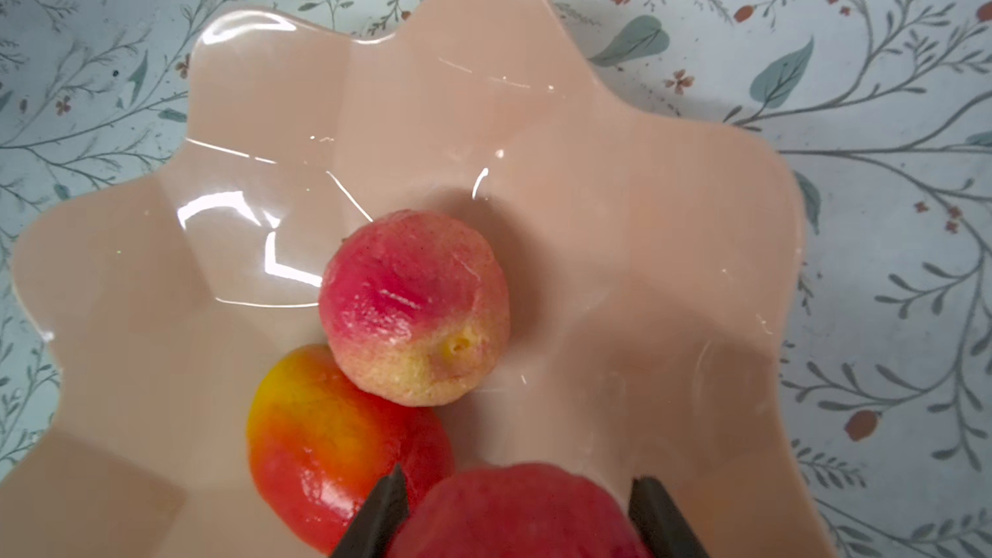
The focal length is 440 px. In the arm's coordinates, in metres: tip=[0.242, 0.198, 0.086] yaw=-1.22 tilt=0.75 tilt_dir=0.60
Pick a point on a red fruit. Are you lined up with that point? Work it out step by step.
Red fruit: pixel (509, 550)
Going straight down, the gripper lands at: (523, 506)
Gap right in the picture: about 0.006 m, after correcting for the viewing angle (in raw pixels, the point is left of the landing spot)
Gap up in the picture: about 0.002 m
Picture right, in the arm's axes = (cos(yaw), sin(yaw)) = (cos(-1.22), sin(-1.22)) = (0.344, -0.939)
Picture up, in the arm's axes = (-sin(yaw), cos(yaw)) = (0.939, 0.344)
Move = gap right * picture right + gap up * picture up = 0.006 * (0.344, -0.939) + 0.002 * (0.939, 0.344) = (0.004, -0.005) m
Target = tip + move = (0.242, 0.198) + (0.004, -0.005) = (0.246, 0.193) m
Distance to move = sqrt(0.004^2 + (-0.005)^2) = 0.006 m
Lined up (within 0.02 m)? 0.006 < 0.02, so yes
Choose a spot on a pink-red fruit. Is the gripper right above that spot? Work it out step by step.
Pink-red fruit: pixel (415, 307)
Going straight down, the gripper lands at: (523, 506)
Gap right in the picture: about -0.034 m
Gap up in the picture: about 0.043 m
Picture right, in the arm's axes = (cos(yaw), sin(yaw)) = (cos(-1.22), sin(-1.22)) = (0.344, -0.939)
Picture up, in the arm's axes = (-sin(yaw), cos(yaw)) = (0.939, 0.344)
Move = gap right * picture right + gap up * picture up = -0.034 * (0.344, -0.939) + 0.043 * (0.939, 0.344) = (0.029, 0.047) m
Target = tip + move = (0.242, 0.198) + (0.029, 0.047) = (0.271, 0.245) m
Distance to move = sqrt(0.029^2 + 0.047^2) = 0.055 m
Lined up (within 0.02 m)? 0.055 >= 0.02, so no
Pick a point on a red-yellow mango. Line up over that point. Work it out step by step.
Red-yellow mango: pixel (332, 443)
Going straight down, the gripper lands at: (523, 506)
Gap right in the picture: about -0.067 m
Gap up in the picture: about 0.007 m
Picture right, in the arm's axes = (cos(yaw), sin(yaw)) = (cos(-1.22), sin(-1.22)) = (0.344, -0.939)
Picture up, in the arm's axes = (-sin(yaw), cos(yaw)) = (0.939, 0.344)
Move = gap right * picture right + gap up * picture up = -0.067 * (0.344, -0.939) + 0.007 * (0.939, 0.344) = (-0.016, 0.065) m
Target = tip + move = (0.242, 0.198) + (-0.016, 0.065) = (0.226, 0.263) m
Distance to move = sqrt((-0.016)^2 + 0.065^2) = 0.067 m
Lined up before the move (within 0.02 m)? 0.067 >= 0.02, so no
